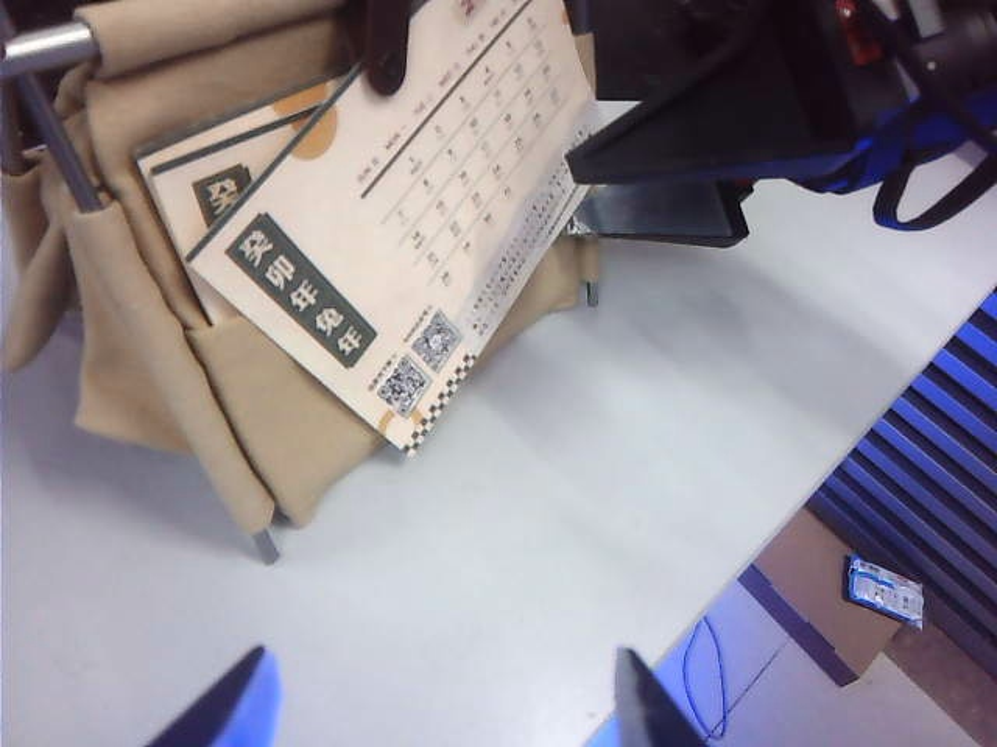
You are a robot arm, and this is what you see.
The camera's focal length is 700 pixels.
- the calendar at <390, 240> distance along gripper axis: 15.1 centimeters
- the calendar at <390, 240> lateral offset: 3.1 centimeters to the left
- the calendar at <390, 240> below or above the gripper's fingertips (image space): above
